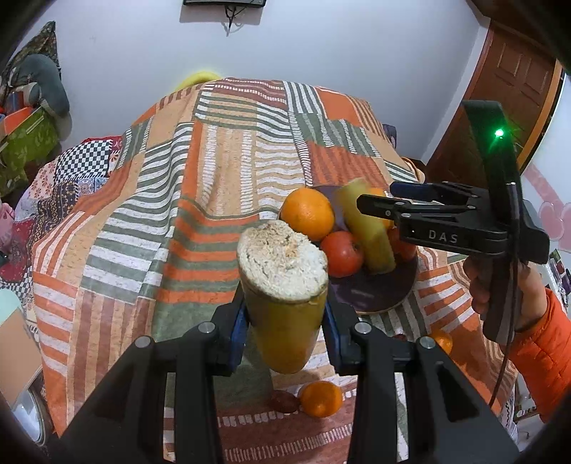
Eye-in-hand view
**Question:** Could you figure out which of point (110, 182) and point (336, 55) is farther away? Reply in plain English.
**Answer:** Point (336, 55) sits farther back.

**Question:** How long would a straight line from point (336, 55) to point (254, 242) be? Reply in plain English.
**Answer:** It comes to 142.8 centimeters.

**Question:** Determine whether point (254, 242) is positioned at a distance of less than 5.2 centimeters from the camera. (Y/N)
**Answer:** N

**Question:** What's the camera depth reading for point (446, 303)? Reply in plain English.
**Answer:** The camera is 23.4 centimeters from point (446, 303).

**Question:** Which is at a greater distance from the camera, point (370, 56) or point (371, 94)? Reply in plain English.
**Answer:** Point (371, 94) sits farther back.

